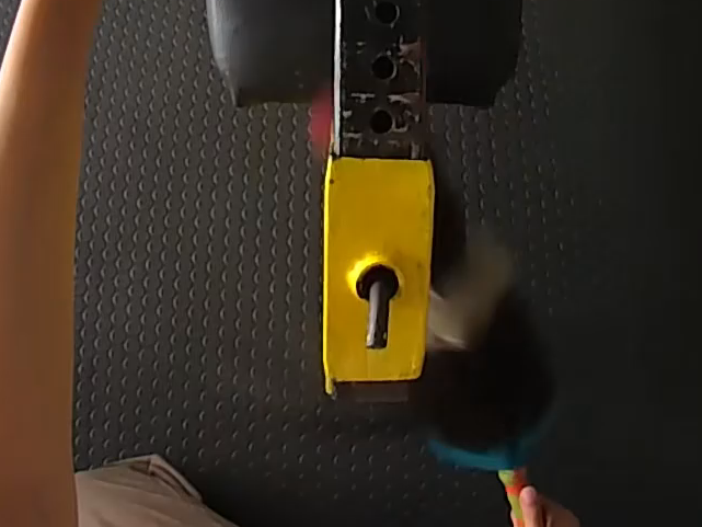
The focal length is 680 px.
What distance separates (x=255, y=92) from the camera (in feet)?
1.667

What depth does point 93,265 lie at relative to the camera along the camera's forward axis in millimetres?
803

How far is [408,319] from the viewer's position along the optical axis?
389mm

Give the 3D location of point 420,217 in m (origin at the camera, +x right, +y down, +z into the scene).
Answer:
(0.038, -0.025, 0.370)

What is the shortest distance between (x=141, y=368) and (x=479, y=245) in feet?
1.517

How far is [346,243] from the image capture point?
1.231 feet

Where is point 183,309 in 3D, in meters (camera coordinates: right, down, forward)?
(-0.201, 0.059, 0.797)

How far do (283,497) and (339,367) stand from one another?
16.38 inches

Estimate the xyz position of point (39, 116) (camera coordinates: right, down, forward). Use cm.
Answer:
(-11.4, -5.1, 22.4)

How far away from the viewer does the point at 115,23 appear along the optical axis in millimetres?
895

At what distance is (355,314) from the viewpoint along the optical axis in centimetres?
38.8

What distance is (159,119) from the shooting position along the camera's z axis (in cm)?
85.7

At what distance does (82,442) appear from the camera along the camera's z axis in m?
0.761

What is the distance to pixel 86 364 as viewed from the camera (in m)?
0.777
